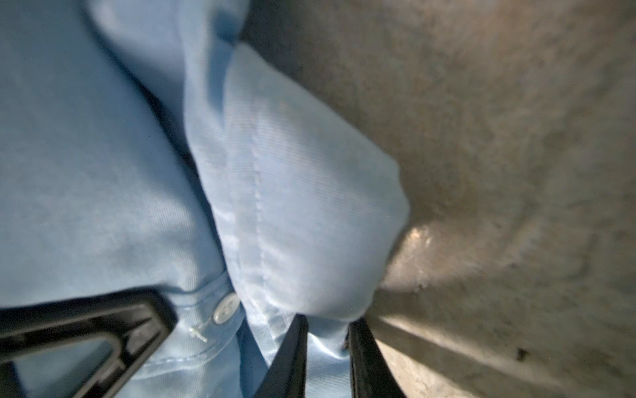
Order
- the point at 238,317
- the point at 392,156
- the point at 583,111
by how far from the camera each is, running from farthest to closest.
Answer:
the point at 238,317 > the point at 392,156 > the point at 583,111

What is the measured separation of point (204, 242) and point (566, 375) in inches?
4.23

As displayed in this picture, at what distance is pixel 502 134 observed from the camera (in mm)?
44

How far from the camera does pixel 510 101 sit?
4.1 cm

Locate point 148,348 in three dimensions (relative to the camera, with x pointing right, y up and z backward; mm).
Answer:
(-59, -48, -74)

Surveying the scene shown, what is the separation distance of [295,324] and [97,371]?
63 mm

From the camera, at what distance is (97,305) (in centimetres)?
6.6

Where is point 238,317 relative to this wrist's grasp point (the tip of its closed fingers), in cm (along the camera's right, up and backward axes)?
(-3.8, 0.0, -0.4)

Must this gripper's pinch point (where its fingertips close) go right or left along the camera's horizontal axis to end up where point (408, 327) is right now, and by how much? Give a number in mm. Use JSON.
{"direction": "right", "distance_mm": 31}

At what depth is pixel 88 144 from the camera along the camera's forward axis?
5.6cm

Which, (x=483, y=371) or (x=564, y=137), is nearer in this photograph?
(x=564, y=137)

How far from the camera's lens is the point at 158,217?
0.221ft

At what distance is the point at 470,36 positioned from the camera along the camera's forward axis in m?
0.041

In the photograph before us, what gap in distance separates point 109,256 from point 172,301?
23 millimetres

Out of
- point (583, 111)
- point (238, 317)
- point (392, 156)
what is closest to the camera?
point (583, 111)

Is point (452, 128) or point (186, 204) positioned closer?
point (452, 128)

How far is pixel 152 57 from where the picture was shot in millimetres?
58

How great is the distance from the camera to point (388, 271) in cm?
7.6

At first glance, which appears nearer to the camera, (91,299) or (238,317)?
(91,299)

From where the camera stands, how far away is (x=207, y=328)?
0.283 feet

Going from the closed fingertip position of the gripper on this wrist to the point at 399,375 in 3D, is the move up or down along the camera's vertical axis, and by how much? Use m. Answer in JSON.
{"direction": "down", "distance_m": 0.021}

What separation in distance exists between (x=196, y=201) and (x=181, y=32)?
45 millimetres

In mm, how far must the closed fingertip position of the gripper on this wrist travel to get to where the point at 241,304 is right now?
37

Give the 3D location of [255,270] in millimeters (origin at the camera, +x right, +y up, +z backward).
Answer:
(-25, -25, -79)

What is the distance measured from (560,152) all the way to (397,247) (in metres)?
0.042

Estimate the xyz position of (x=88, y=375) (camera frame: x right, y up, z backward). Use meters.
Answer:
(-0.075, -0.053, -0.070)
